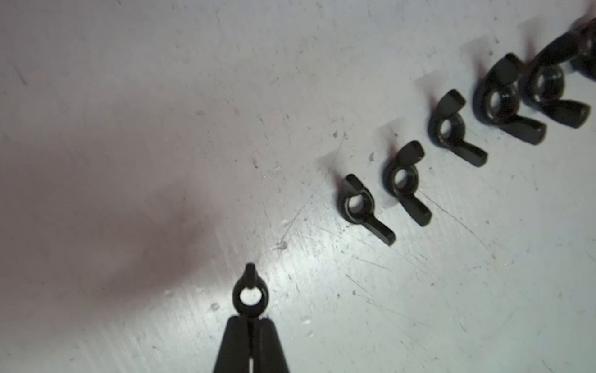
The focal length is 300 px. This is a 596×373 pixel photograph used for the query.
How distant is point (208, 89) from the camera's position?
115 millimetres

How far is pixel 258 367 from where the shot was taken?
0.076 meters

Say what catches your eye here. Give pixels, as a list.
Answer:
- small wing nut (250, 297)

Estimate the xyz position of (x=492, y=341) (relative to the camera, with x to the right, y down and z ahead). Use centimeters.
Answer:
(10.0, 7.5, 18.3)

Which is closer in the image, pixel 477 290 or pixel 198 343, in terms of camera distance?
pixel 198 343

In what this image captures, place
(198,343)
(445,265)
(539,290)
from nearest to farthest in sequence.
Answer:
(198,343) < (445,265) < (539,290)

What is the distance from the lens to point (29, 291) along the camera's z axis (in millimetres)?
106

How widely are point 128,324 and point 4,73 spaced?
0.334ft

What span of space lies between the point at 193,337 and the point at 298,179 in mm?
79

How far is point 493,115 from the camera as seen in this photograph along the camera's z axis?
153 millimetres

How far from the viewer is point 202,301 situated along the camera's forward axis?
129mm

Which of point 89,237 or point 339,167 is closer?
point 89,237

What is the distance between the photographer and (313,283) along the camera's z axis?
14.4 cm

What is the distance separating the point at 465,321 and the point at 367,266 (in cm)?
6.5

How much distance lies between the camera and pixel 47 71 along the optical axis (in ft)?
0.314

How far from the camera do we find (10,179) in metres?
0.097

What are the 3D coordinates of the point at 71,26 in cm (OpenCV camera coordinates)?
(-8.3, -5.5, 9.6)

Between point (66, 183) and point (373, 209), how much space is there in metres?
0.127
